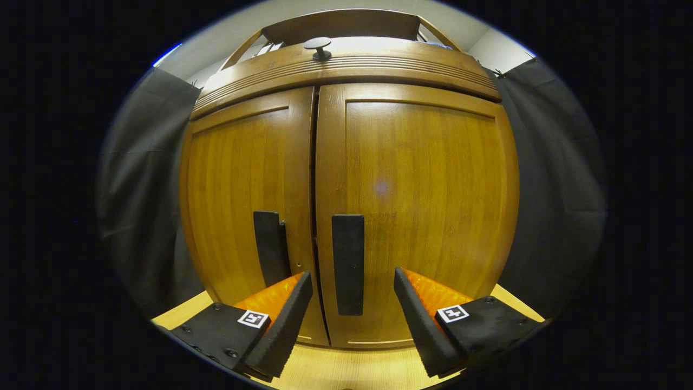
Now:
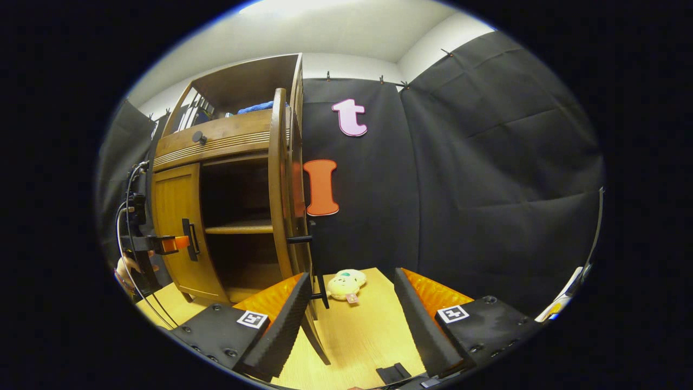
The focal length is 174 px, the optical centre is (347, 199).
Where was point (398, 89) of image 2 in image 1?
[495, 76]
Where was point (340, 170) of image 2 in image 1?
hidden
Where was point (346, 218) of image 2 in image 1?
hidden
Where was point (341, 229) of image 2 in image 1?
hidden
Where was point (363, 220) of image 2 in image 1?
hidden
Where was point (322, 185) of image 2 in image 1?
hidden
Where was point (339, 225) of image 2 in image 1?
hidden
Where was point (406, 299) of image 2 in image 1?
on the gripper
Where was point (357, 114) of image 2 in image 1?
hidden
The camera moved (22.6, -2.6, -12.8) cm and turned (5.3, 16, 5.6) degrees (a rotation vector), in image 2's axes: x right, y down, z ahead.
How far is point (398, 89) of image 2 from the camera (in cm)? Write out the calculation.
Match in image 1: (495, 76)
Lens distortion: too large to triangulate
Depth ≈ 67.8 cm
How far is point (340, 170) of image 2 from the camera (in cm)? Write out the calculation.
Match in image 1: hidden, so can't triangulate
Depth ≈ 59.7 cm
